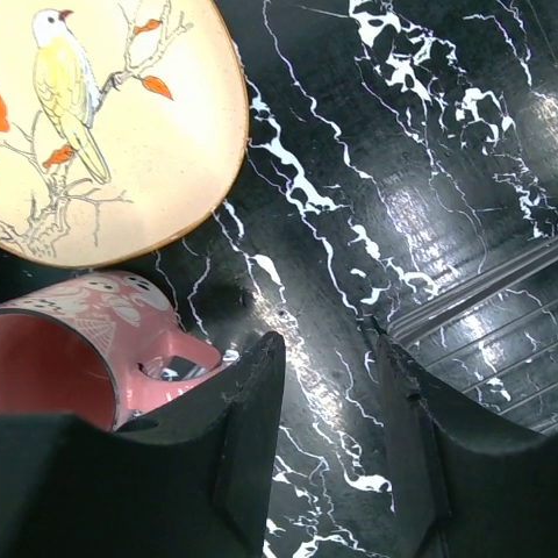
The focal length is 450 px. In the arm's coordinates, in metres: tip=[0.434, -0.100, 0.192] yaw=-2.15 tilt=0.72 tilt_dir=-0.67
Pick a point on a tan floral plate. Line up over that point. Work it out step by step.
Tan floral plate: at (107, 107)
Going straight down, the gripper lands at: (314, 272)
Error right in the image ~ -0.132 m
Error up in the image ~ 0.107 m
Image right, in the arm's axes = (cos(yaw), sin(yaw)) = (cos(-2.15), sin(-2.15)) = (-0.547, -0.837)
Image up, in the arm's axes = (-sin(yaw), cos(yaw)) = (0.837, -0.547)
Move = error right * image right + error up * image up = -0.132 * (-0.547, -0.837) + 0.107 * (0.837, -0.547) = (0.162, 0.052) m
New position = tip + move = (0.434, -0.100) + (0.162, 0.052) = (0.596, -0.048) m
Distance to move = sqrt(0.162**2 + 0.052**2) = 0.170 m
Already lined up (within 0.02 m)? 0.170 >= 0.02, so no
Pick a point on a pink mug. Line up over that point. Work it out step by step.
Pink mug: at (35, 348)
Going straight down, the gripper lands at: (314, 272)
Error right in the image ~ -0.174 m
Error up in the image ~ -0.042 m
Image right, in the arm's axes = (cos(yaw), sin(yaw)) = (cos(-2.15), sin(-2.15)) = (-0.547, -0.837)
Image up, in the arm's axes = (-sin(yaw), cos(yaw)) = (0.837, -0.547)
Move = error right * image right + error up * image up = -0.174 * (-0.547, -0.837) + (-0.042) * (0.837, -0.547) = (0.060, 0.169) m
New position = tip + move = (0.434, -0.100) + (0.060, 0.169) = (0.494, 0.069) m
Distance to move = sqrt(0.060**2 + 0.169**2) = 0.179 m
Already lined up (within 0.02 m)? 0.179 >= 0.02, so no
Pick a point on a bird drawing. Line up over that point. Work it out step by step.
Bird drawing: at (69, 93)
Going straight down, the gripper lands at: (314, 272)
Error right in the image ~ -0.155 m
Error up in the image ~ 0.115 m
Image right, in the arm's axes = (cos(yaw), sin(yaw)) = (cos(-2.15), sin(-2.15)) = (-0.547, -0.837)
Image up, in the arm's axes = (-sin(yaw), cos(yaw)) = (0.837, -0.547)
Move = error right * image right + error up * image up = -0.155 * (-0.547, -0.837) + 0.115 * (0.837, -0.547) = (0.181, 0.067) m
New position = tip + move = (0.434, -0.100) + (0.181, 0.067) = (0.615, -0.033) m
Distance to move = sqrt(0.181**2 + 0.067**2) = 0.193 m
Already lined up (within 0.02 m)? 0.193 >= 0.02, so no
